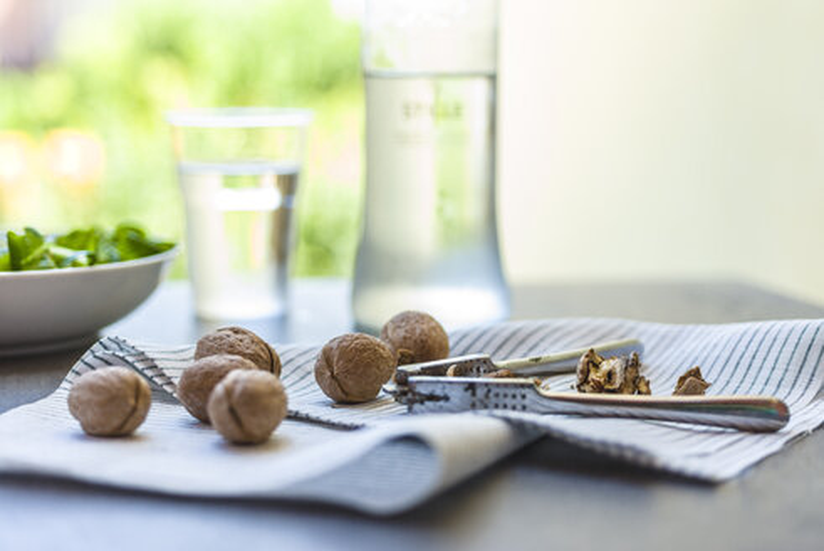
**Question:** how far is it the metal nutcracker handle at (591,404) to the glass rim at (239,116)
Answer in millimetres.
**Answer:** 356

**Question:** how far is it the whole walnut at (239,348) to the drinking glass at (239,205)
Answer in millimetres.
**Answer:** 223

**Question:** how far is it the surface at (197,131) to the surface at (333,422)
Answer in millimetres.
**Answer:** 307

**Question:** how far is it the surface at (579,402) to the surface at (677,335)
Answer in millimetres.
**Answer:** 175

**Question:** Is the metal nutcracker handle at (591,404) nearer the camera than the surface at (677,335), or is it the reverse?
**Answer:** metal nutcracker handle at (591,404)

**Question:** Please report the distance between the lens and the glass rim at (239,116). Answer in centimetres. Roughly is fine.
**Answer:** 102

